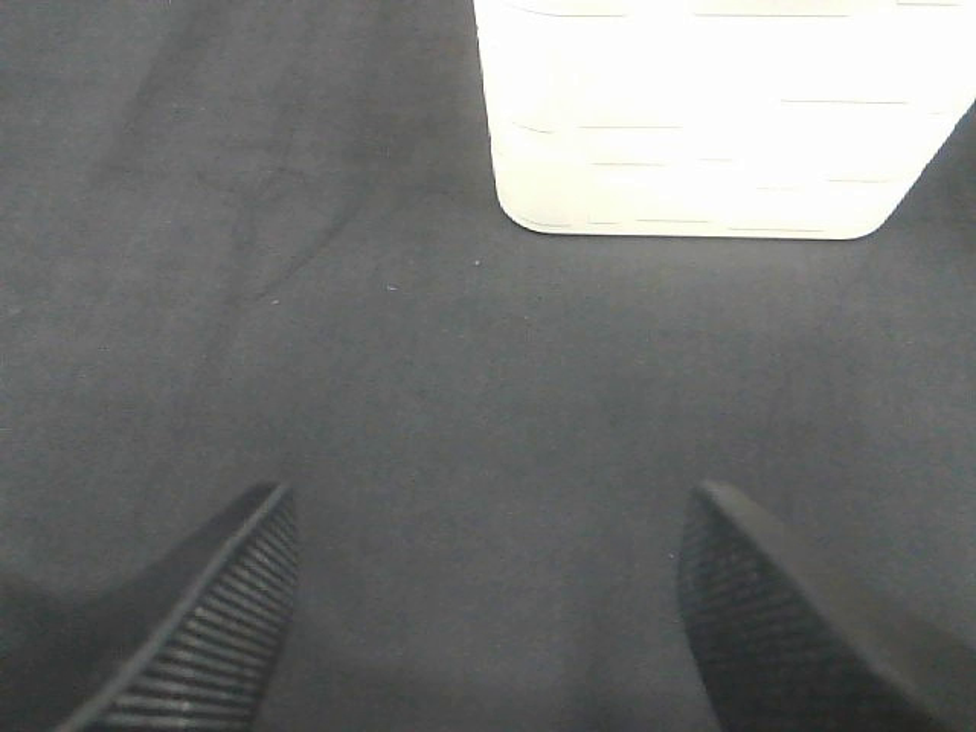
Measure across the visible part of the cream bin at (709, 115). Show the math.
Actual size ≈ 21.0 cm
Edges: (487, 119), (959, 119)
Apparent size = 959 - 487 = 472 px
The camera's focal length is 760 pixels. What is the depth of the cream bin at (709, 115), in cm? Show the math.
Depth = focal length * actual size / apparent size = 760 * 21.0 / 472 = 33.8 cm
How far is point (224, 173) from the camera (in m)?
0.46
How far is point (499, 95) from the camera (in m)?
0.35
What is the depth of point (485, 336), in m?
0.39
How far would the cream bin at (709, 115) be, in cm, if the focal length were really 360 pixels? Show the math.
Depth = focal length * actual size / apparent size = 360 * 21.0 / 472 = 16.0 cm
